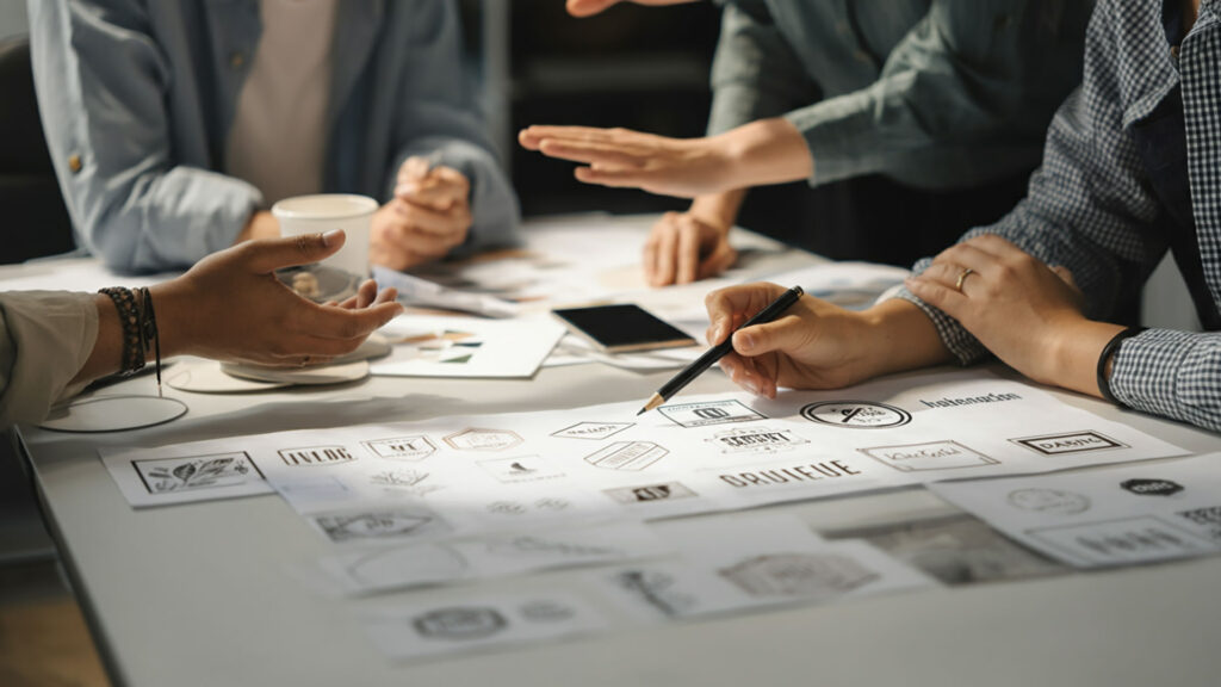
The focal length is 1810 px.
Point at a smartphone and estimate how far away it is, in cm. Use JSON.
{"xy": [623, 328], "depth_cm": 154.7}
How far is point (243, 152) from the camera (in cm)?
194.1
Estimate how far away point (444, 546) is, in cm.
109.6
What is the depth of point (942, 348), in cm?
145.7
